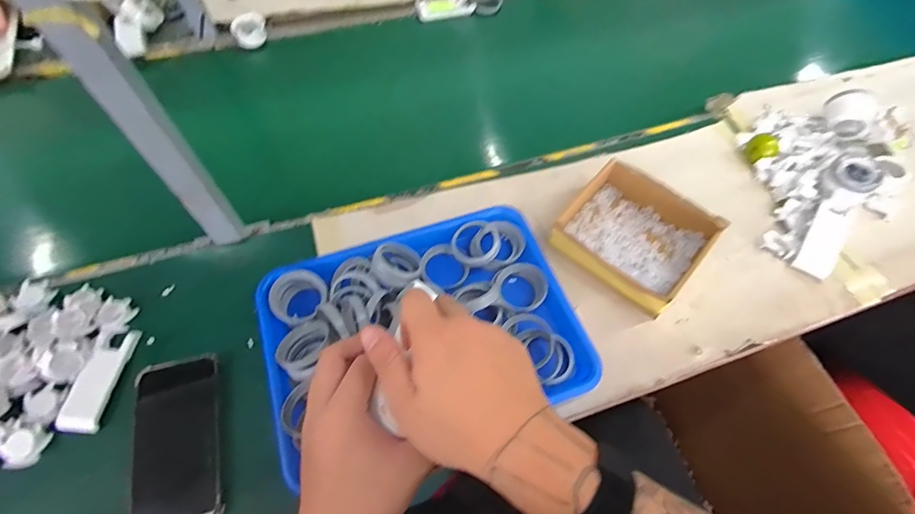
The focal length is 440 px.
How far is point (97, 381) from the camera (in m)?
0.458
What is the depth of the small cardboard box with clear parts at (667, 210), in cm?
53.5
